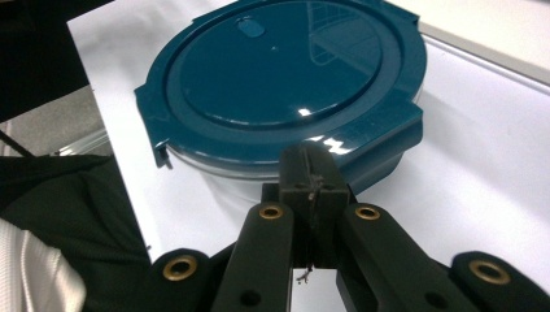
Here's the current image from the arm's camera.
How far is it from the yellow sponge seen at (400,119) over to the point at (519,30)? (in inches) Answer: This image doesn't seem to have a yellow sponge in it.
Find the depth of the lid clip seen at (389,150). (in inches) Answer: The camera is 4.6 inches from the lid clip seen at (389,150).
